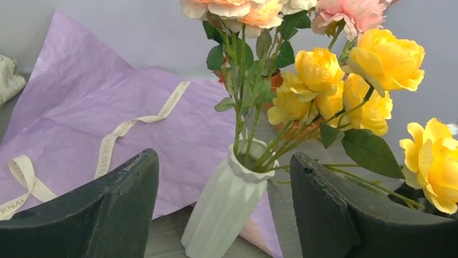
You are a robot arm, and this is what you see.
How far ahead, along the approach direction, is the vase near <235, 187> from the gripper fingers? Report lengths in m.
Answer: ~0.113 metres.
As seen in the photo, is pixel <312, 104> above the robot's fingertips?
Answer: Yes.
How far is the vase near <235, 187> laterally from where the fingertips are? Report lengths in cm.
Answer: 1.3 centimetres to the right.
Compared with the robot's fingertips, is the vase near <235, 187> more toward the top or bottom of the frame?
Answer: Bottom.
